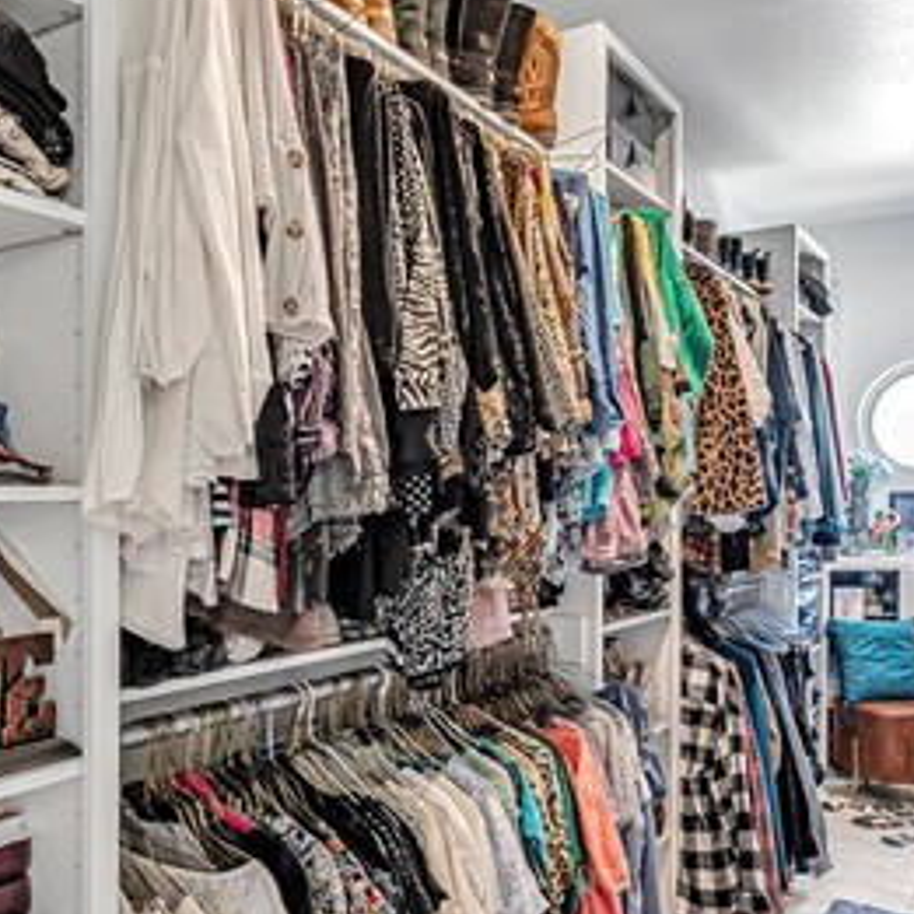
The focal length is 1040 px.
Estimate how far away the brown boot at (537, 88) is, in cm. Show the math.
Opposite edges: (543, 14), (536, 140)
Real span ≈ 27.4 cm
Span in the image = √((543 − 536)² + (140 − 14)²) = 126 px
Depth = focal length × real span ÷ span in the image = 1040 × 27.4 ÷ 126 = 226.2 cm
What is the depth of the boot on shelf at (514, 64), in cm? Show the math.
Opposite edges: (524, 2), (501, 113)
Real span ≈ 23.3 cm
Span in the image = √((524 − 501)² + (113 − 2)²) = 113 px
Depth = focal length × real span ÷ span in the image = 1040 × 23.3 ÷ 113 = 214.4 cm
